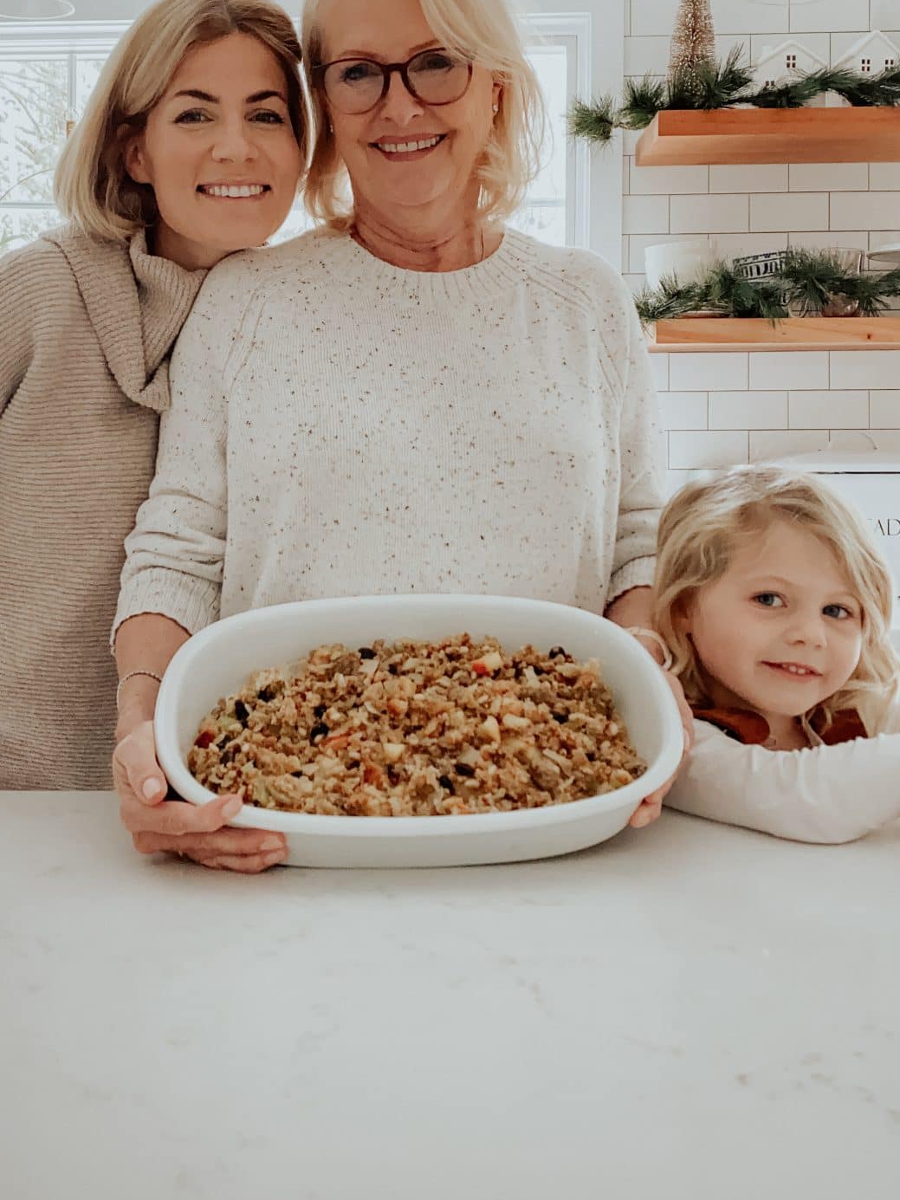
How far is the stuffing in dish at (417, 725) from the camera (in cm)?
93.9
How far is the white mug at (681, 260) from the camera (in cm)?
303.5
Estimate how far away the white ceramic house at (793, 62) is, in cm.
304.3
